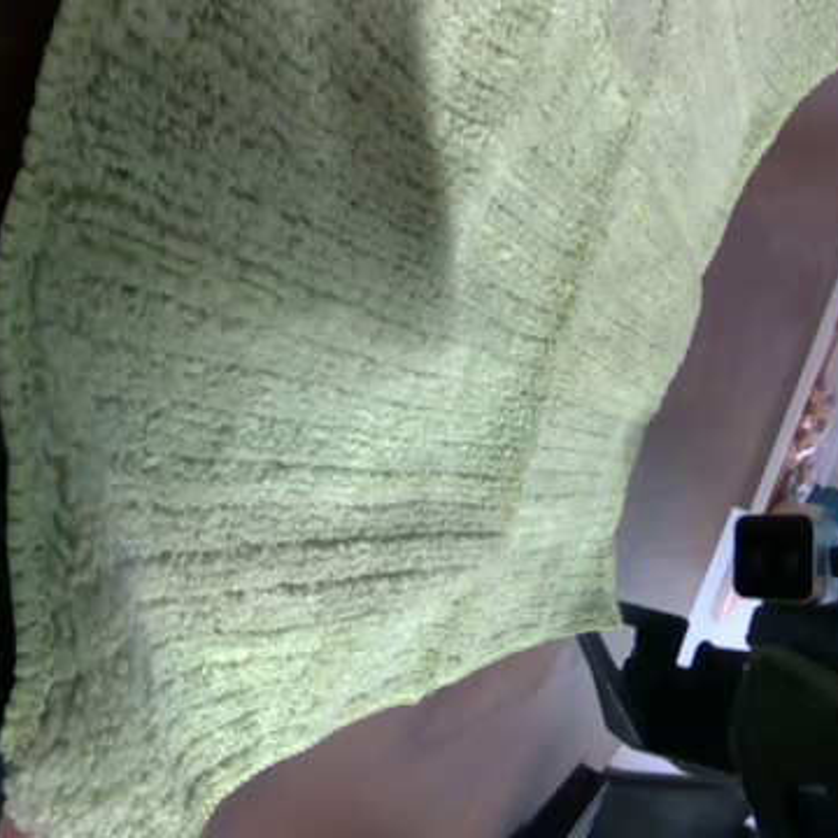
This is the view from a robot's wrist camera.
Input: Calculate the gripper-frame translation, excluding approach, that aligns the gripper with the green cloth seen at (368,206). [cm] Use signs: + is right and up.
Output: (+0.3, +5.0)
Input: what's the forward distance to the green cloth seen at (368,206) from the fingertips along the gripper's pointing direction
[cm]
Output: 5.3
